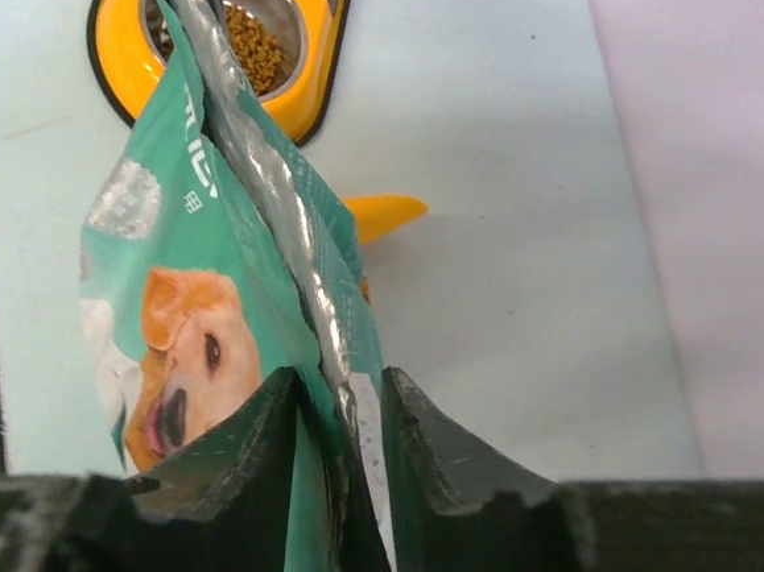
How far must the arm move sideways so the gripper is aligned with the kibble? For the kibble: 3.0 in to the left.
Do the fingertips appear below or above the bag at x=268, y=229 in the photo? The fingertips appear below the bag at x=268, y=229 in the photo.
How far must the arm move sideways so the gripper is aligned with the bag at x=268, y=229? For the bag: 0.8 in to the left.
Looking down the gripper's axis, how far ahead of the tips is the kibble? Approx. 16.4 in.
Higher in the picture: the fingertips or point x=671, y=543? In the picture, the fingertips appear higher than point x=671, y=543.
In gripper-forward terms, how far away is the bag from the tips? The bag is 1.3 in ahead.
